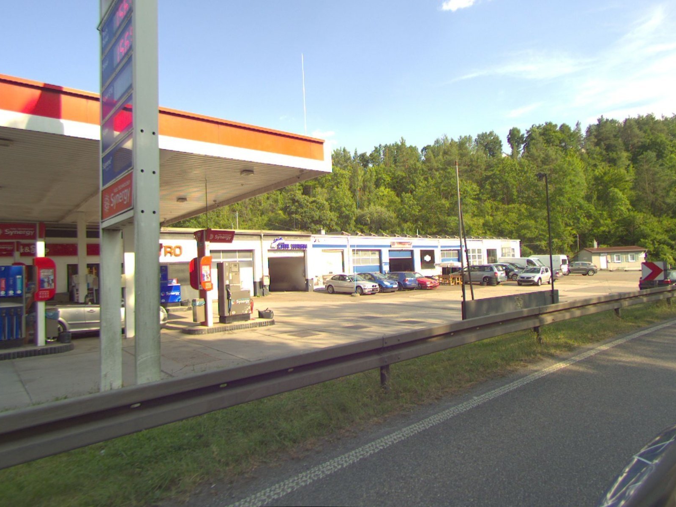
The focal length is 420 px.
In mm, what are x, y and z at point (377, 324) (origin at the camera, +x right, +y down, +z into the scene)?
(1302, 2253, 13989)

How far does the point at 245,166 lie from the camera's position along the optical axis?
12417 mm

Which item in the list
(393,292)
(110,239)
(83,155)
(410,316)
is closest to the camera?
(110,239)

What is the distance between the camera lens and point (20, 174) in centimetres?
1160

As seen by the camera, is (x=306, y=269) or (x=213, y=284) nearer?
(x=213, y=284)

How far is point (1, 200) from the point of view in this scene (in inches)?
589

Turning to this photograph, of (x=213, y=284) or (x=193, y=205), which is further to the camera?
(x=193, y=205)

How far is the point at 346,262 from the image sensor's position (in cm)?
3444

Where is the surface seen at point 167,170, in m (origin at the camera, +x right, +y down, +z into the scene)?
(-5.08, -2.38, 12.15)

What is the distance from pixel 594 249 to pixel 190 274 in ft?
251

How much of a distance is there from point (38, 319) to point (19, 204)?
28.4 feet

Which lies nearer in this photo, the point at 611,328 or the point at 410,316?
the point at 611,328

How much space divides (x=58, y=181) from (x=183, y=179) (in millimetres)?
3848

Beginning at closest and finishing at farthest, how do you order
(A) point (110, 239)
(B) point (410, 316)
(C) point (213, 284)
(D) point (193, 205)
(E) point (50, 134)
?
(A) point (110, 239) → (E) point (50, 134) → (C) point (213, 284) → (B) point (410, 316) → (D) point (193, 205)

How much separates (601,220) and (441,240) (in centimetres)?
5588

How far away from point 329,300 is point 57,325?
15.9 m

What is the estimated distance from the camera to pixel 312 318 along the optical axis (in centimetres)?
1604

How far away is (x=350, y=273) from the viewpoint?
29.9m

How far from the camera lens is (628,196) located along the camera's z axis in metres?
80.7

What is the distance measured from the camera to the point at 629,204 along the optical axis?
80.9 meters

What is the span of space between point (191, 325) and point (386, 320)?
21.7ft

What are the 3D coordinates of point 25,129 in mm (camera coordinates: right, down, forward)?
(-6049, -2315, 7696)

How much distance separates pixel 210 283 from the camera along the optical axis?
13.2m
